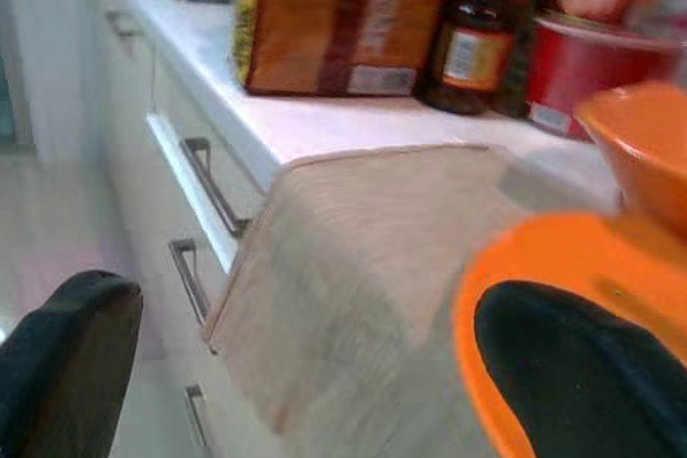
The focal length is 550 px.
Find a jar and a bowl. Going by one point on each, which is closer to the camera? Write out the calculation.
Jar: at (484, 8), depth ≈ 44.8 cm
Bowl: at (649, 177), depth ≈ 27.2 cm
Compare the depths: 27.2 < 44.8
Closer to the camera: bowl
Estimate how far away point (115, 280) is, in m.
0.095
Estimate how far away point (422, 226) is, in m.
0.308
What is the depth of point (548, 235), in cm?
28.1
